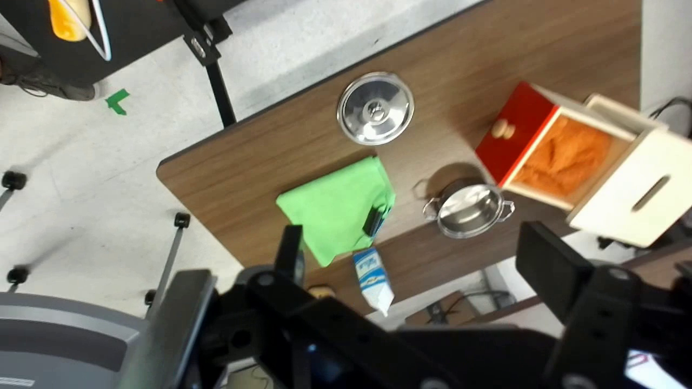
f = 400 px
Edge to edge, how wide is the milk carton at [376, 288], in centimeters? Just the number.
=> 4.4
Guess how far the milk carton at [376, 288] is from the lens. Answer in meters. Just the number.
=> 0.587
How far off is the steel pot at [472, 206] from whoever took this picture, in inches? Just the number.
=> 23.7
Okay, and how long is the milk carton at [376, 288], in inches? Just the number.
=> 4.3
